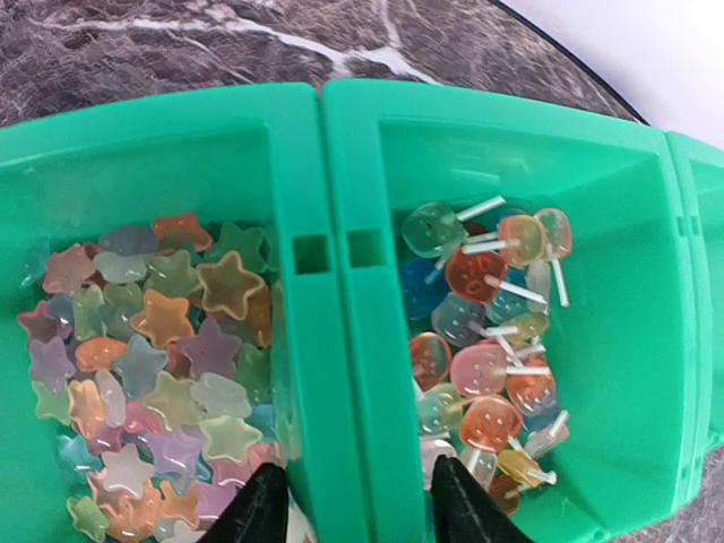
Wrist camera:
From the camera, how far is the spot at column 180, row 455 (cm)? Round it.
Approximately 11 centimeters.
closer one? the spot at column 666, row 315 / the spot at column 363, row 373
The spot at column 363, row 373.
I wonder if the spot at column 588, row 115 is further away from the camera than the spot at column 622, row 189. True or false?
False.
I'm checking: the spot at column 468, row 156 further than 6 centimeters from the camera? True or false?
True.
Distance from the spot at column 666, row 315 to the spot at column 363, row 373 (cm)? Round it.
Approximately 11 centimeters.
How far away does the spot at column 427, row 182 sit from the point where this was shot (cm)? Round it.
Approximately 12 centimeters.
